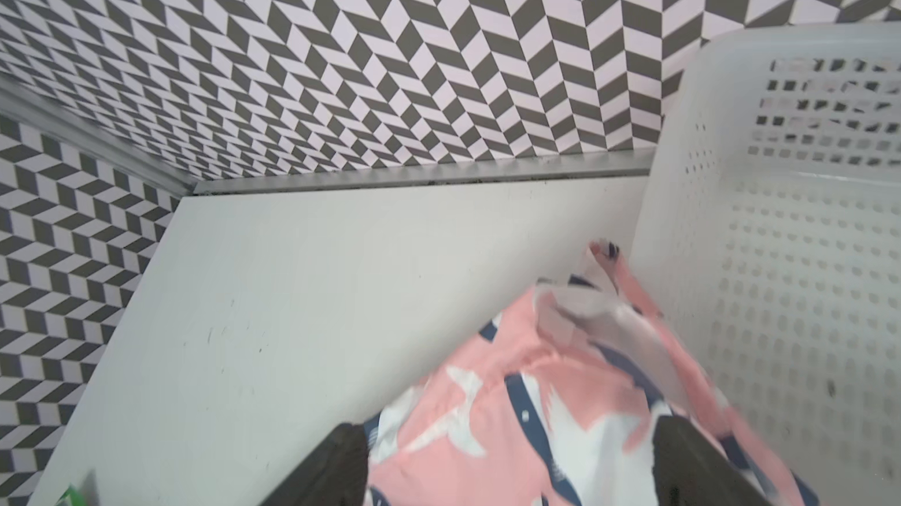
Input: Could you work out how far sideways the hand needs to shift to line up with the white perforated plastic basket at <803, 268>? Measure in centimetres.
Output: It's 23.1 cm right.
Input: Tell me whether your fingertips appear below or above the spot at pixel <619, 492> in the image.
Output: The fingertips appear above the spot at pixel <619, 492> in the image.
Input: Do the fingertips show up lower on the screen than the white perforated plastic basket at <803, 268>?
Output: Yes.
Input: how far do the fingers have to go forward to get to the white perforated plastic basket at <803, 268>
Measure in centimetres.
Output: The white perforated plastic basket at <803, 268>: 16.1 cm.
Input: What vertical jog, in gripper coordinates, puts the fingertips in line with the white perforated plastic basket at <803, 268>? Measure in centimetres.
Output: It's 7.1 cm down.
